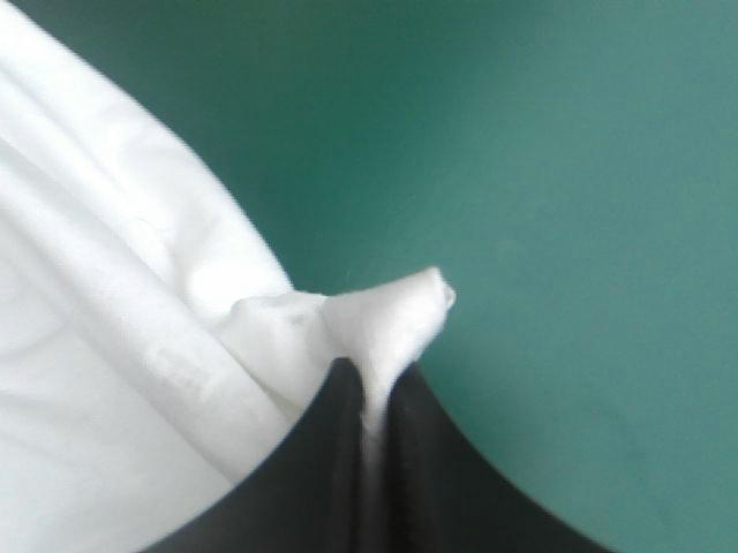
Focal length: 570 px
Query: Less than 160 mm between the lens and the point at <491, 205>? (yes/no)
Result: no
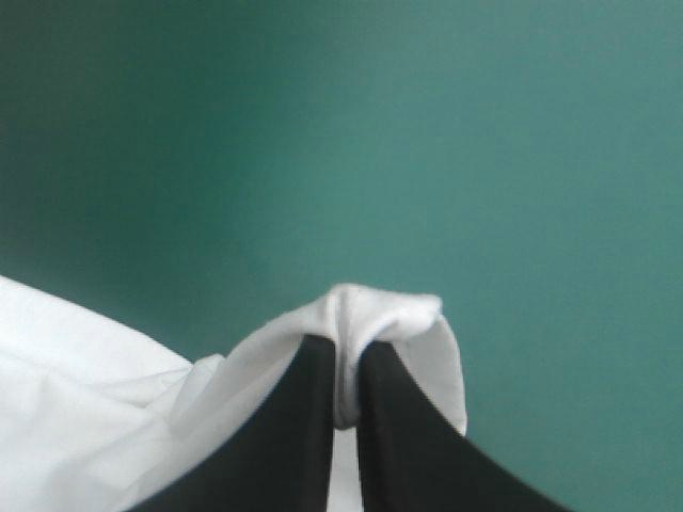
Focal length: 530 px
Query: Less than 500 mm between the lens and the point at <125, 393>? (yes/no)
Result: yes
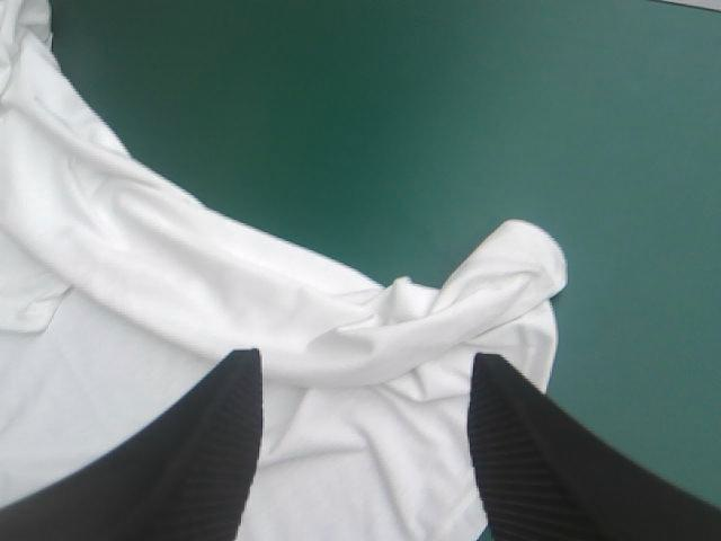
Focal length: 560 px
Query: Less than 220 mm between the lens and the point at <74, 139>? (yes/no)
Result: no
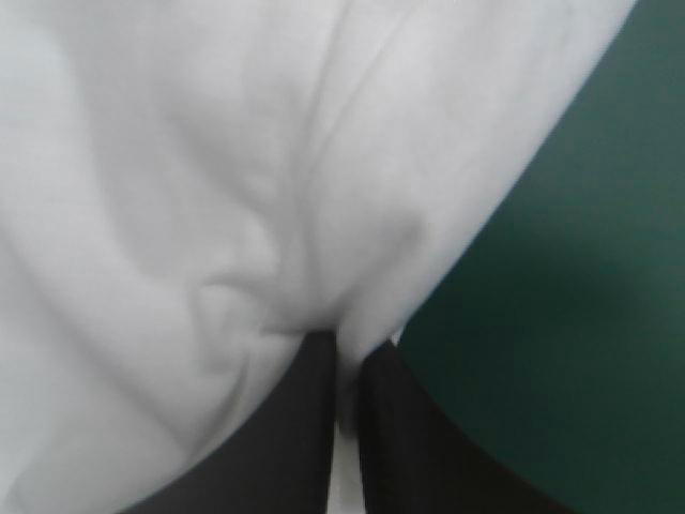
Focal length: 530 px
Query: Less than 50 mm between the lens and the point at <523, 238>? (yes/no)
Result: no
